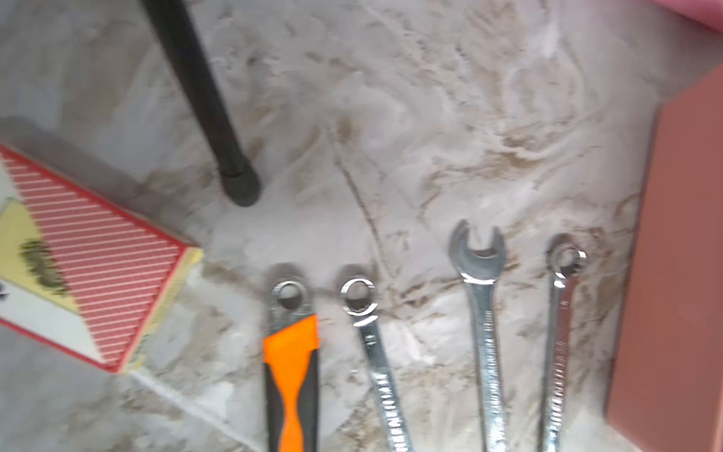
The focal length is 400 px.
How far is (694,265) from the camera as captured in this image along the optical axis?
188mm

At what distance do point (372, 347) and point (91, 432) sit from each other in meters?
0.142

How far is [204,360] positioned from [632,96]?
1.001ft

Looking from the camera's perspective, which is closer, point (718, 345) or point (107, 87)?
point (718, 345)

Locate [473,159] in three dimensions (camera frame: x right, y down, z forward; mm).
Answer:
(70, -37, 241)

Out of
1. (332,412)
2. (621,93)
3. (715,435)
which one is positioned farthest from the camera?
(621,93)

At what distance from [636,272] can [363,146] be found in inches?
7.46

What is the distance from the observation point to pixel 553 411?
22.5 cm

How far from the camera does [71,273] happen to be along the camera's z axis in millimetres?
199

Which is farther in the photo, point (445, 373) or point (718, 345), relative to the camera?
point (445, 373)

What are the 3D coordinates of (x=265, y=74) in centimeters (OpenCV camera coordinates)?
(-4.9, -7.4, 23.4)

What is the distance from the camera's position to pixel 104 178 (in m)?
0.223

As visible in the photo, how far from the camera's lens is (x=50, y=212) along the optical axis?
0.201 metres

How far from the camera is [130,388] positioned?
21.4 cm

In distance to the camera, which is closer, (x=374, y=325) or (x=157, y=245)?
(x=157, y=245)

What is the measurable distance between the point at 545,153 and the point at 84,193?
246 mm

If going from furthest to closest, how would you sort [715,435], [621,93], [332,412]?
[621,93] → [332,412] → [715,435]

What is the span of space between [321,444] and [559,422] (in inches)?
5.76

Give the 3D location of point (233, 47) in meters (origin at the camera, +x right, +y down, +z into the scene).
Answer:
(-0.064, -0.086, 0.234)

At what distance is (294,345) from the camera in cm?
21.3

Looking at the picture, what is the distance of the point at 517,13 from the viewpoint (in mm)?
250

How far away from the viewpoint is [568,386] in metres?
0.232

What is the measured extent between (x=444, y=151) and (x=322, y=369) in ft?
0.453
